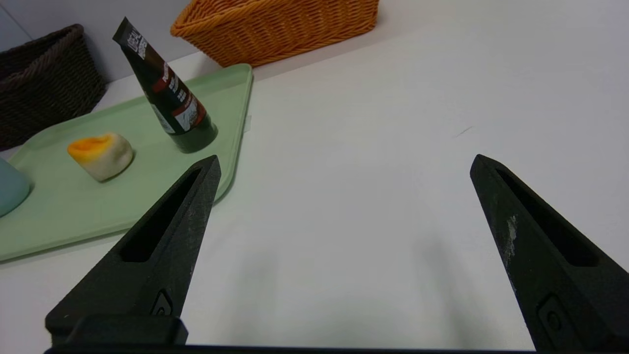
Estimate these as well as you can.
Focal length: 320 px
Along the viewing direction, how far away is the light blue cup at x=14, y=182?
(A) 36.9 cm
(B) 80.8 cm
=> (A) 36.9 cm
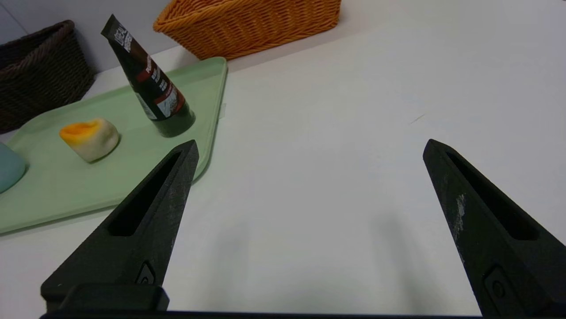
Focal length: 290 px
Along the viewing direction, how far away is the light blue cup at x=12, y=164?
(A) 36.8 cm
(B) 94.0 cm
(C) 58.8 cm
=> (A) 36.8 cm
